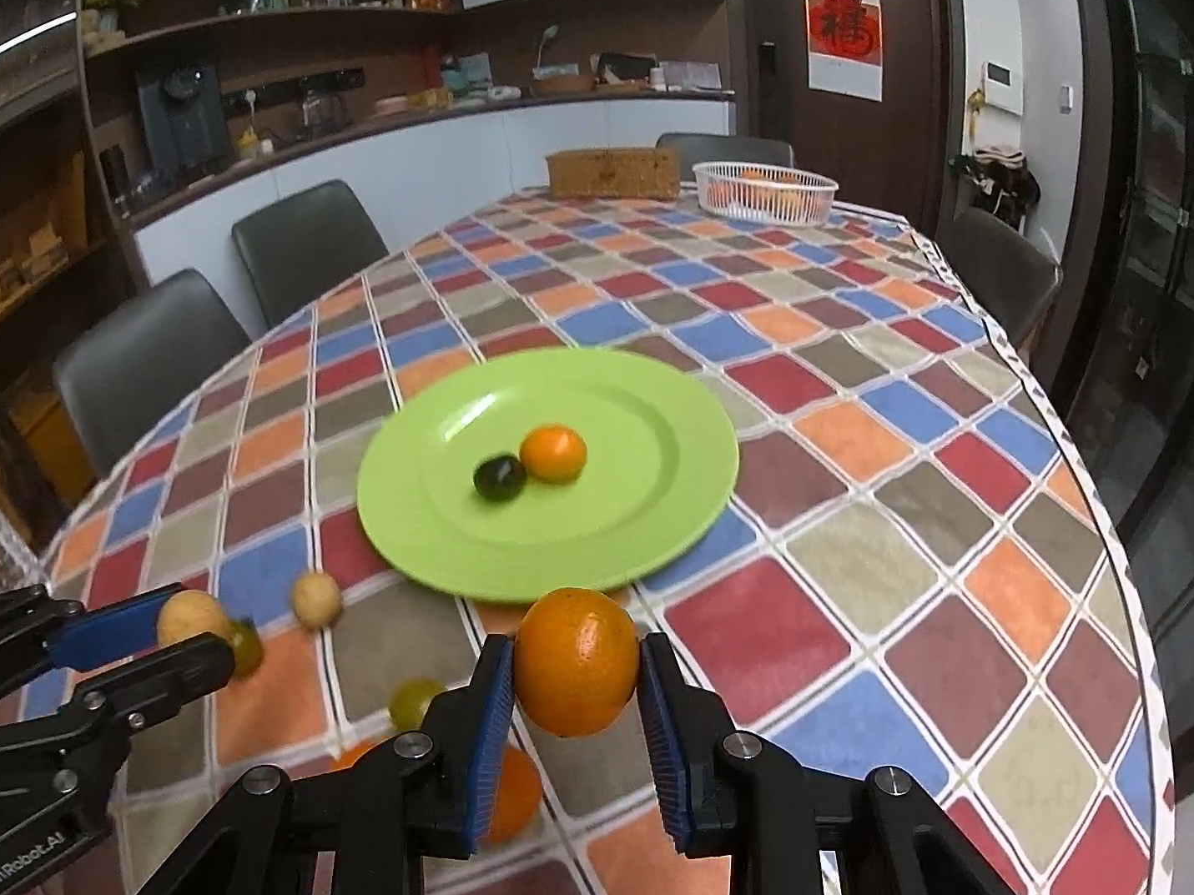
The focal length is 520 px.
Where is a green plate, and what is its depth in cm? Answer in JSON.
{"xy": [662, 456], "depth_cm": 29.5}
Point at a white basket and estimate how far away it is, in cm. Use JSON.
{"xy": [733, 188], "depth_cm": 69.7}
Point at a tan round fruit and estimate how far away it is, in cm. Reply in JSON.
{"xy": [315, 595], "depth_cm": 22.5}
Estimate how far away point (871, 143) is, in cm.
153.9
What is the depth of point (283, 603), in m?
0.25
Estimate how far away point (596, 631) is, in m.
0.11
